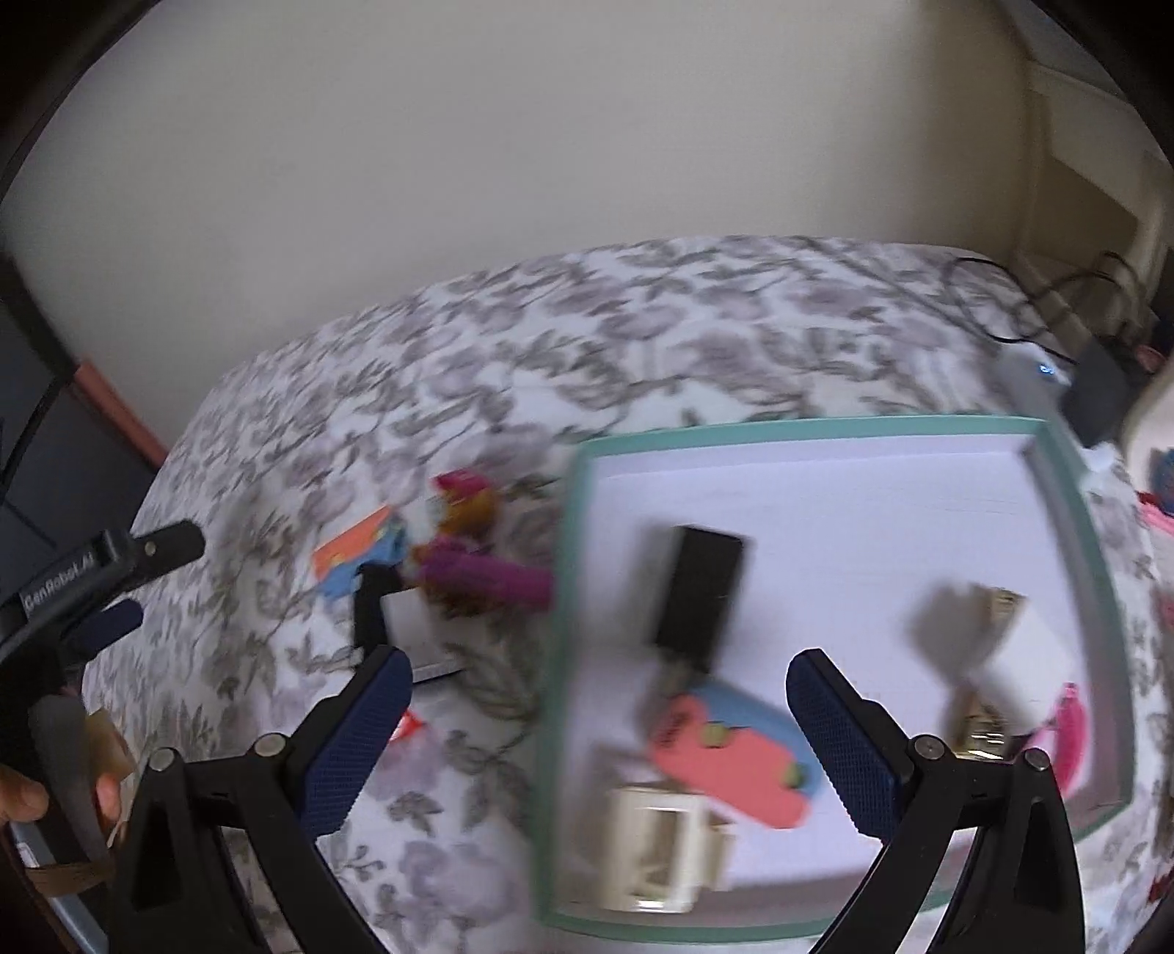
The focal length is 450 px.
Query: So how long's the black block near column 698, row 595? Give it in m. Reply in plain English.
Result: The overall length of the black block near column 698, row 595 works out to 0.053 m.
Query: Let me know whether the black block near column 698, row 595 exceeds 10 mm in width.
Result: yes
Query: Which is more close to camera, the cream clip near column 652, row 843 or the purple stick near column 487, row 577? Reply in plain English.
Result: Looking at the cream clip near column 652, row 843 and the purple stick near column 487, row 577, the camera sits closer to the cream clip.
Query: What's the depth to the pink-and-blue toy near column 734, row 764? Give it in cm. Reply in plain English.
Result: The pink-and-blue toy near column 734, row 764 has a depth from the camera of 14.5 cm.
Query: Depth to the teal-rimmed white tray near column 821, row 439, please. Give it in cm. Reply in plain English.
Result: Relative to the camera, the teal-rimmed white tray near column 821, row 439 sits at a depth of 21.4 cm.
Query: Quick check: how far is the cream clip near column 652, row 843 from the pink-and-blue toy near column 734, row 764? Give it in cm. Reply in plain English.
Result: Between the cream clip near column 652, row 843 and the pink-and-blue toy near column 734, row 764, the distance is 4.4 cm.
